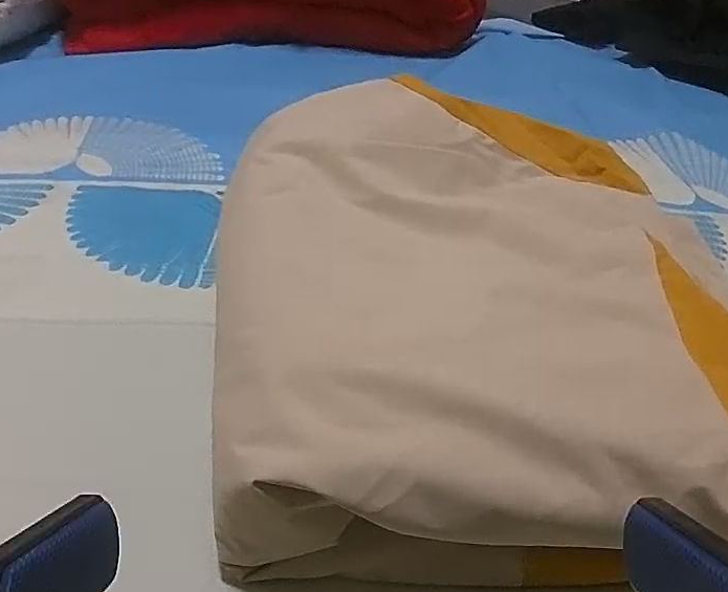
In camera coordinates, the spot at pixel 294,583 has a depth of 33 cm.
A straight line from the spot at pixel 501,570 to the spot at pixel 145,223 would be 41 cm long.
Looking through the camera, the spot at pixel 392,280 is about 40 cm away.
Looking at the spot at pixel 575,387 and the spot at pixel 145,223, the one further back is the spot at pixel 145,223.
